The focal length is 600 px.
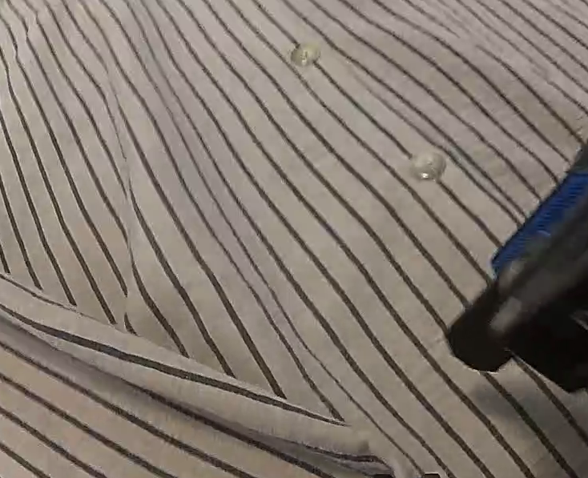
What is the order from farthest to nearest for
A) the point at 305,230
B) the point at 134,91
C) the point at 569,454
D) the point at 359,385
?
1. the point at 134,91
2. the point at 305,230
3. the point at 359,385
4. the point at 569,454

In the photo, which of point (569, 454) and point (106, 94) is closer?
point (569, 454)

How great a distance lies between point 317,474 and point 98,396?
0.246 ft

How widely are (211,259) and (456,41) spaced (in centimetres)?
14.6

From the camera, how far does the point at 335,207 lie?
218 millimetres

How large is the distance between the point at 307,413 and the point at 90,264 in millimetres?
112

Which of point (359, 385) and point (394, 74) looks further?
point (394, 74)

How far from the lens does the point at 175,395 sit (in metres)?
0.170

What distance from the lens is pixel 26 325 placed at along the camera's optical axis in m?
0.193

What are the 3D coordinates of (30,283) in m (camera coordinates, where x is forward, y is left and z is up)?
(0.226, 0.107, -0.013)

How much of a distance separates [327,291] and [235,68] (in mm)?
132

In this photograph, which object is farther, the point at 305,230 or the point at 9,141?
the point at 9,141

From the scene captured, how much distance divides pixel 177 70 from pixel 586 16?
0.203 m

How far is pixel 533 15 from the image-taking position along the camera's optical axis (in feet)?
0.877

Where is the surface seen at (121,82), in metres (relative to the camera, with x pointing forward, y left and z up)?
(0.285, 0.088, 0.080)

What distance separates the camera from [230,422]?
0.542 ft

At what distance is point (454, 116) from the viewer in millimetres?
233

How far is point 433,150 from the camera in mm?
224

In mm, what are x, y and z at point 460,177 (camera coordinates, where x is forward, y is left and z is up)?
(214, -60, 24)

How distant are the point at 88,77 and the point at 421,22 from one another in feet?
0.552

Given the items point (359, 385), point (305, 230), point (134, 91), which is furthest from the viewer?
point (134, 91)

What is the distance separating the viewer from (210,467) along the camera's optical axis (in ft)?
0.536

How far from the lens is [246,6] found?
1.003ft
